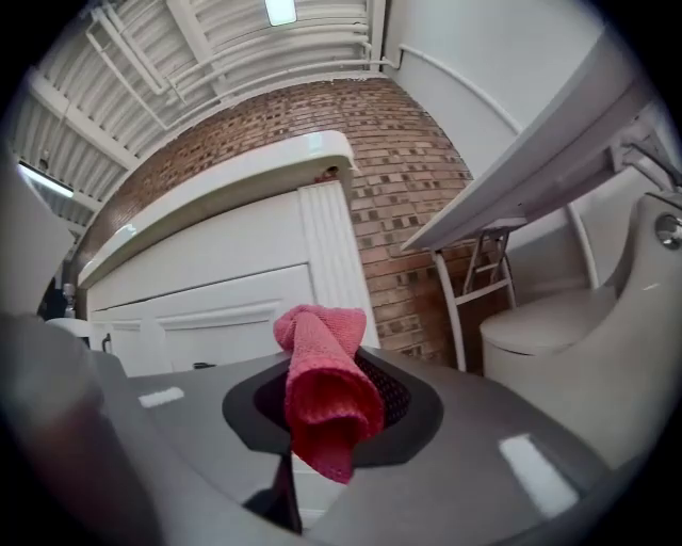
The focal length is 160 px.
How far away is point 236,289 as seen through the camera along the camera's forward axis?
167 mm

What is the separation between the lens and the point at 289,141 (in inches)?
5.94

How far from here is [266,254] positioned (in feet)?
0.56

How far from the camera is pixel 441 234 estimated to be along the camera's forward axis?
440mm

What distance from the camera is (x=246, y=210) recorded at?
0.595 ft

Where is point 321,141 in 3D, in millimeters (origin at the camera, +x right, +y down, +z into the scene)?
(-23, -143, 150)

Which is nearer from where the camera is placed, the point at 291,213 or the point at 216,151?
the point at 291,213

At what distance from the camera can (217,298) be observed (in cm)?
16.8

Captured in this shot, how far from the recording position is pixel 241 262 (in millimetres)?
171

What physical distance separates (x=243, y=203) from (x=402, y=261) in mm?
616

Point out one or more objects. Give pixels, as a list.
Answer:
- rolled pink cloth (323, 388)

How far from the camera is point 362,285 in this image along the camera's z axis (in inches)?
6.27

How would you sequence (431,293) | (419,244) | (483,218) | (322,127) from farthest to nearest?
(322,127) → (431,293) → (419,244) → (483,218)

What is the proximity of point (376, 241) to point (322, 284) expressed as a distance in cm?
55.7

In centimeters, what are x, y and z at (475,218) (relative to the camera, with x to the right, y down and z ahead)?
(34.3, -13.3, 33.2)

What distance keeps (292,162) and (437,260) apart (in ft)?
1.88

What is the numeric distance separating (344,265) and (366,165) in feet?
2.58

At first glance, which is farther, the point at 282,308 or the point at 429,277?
the point at 429,277
